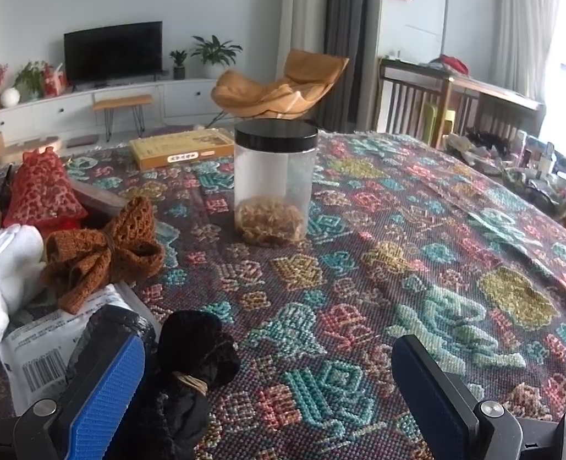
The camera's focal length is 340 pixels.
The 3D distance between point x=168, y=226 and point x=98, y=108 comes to two hundred forty-one centimetres.
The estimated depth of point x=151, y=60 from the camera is two hundred forty-eight centimetres.
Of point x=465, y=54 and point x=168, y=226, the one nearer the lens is point x=168, y=226.
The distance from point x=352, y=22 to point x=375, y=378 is two hundred seventy-three centimetres.
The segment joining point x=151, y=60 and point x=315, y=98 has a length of one hundred forty-eight centimetres.
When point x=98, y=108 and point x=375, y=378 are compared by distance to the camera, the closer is point x=375, y=378.
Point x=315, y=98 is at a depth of two hundred twelve centimetres.
